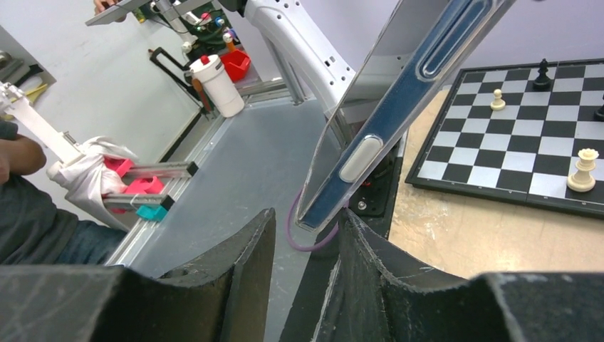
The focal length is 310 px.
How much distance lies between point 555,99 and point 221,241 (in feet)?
1.98

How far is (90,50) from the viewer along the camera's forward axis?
229.9 centimetres

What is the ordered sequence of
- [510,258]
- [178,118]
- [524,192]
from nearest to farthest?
1. [510,258]
2. [524,192]
3. [178,118]

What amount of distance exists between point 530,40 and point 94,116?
268.0 centimetres

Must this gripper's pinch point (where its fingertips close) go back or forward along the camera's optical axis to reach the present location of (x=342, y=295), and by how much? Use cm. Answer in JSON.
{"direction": "forward", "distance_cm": 26.0}

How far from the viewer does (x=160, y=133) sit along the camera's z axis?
2.83m

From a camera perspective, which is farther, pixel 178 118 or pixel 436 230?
pixel 178 118

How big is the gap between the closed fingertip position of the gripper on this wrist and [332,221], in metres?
0.35

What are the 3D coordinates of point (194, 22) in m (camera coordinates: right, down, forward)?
(-0.529, -0.715, 1.436)

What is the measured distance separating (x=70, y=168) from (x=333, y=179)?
947 millimetres

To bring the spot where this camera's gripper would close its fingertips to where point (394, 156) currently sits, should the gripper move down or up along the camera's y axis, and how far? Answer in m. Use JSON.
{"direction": "up", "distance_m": 0.059}

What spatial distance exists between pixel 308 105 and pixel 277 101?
12.6 centimetres

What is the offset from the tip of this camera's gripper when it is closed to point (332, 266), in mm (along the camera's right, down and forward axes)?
(38, 104, 294)

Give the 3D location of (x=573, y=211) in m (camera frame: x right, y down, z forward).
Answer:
(0.310, 0.042, 0.357)

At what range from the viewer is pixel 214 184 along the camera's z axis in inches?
28.07

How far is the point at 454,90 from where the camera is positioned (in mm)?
586

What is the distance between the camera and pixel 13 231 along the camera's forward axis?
0.76m

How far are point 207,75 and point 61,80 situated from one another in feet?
6.50

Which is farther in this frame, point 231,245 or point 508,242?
point 508,242

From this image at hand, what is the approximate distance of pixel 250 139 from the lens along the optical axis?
789 millimetres

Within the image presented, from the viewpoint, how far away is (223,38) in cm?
142.5

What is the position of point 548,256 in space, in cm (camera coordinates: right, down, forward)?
(27.4, 9.2, 34.8)

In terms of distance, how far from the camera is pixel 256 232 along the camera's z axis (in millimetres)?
105

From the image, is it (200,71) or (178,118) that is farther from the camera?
(178,118)

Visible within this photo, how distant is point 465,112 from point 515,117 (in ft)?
0.25

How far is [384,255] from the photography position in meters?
0.09

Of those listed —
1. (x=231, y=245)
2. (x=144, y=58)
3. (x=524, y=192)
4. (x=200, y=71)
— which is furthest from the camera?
(x=144, y=58)
